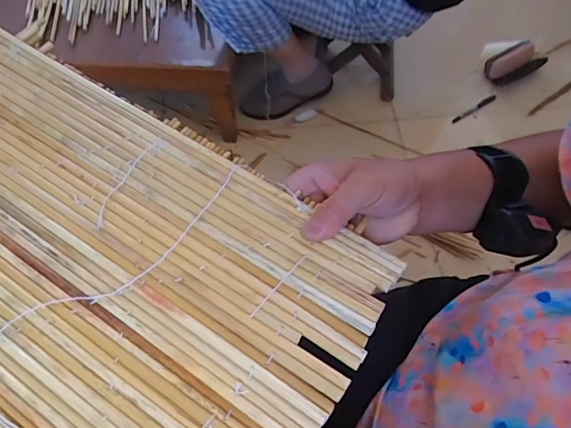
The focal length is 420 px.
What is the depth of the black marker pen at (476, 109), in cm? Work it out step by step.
Edges: (451, 123), (496, 95)
True size across the line of sight ~ 13.6 cm
Apparent size = sqrt((496 - 451)**2 + (123 - 95)**2) = 53 px
Distance from the camera = focal length * true size / apparent size = 420 * 13.6 / 53 = 107.8 cm
